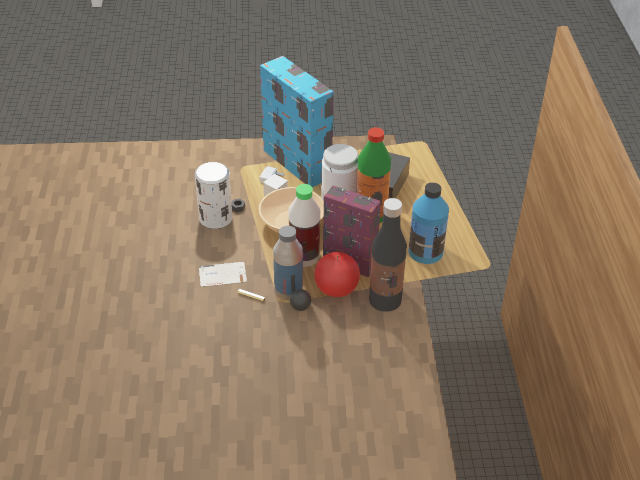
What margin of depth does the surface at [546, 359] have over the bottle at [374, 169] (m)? 0.32 metres
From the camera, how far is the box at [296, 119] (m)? 1.91 metres
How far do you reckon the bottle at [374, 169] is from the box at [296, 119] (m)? 0.21 metres
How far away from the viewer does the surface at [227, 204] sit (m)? 1.86 metres
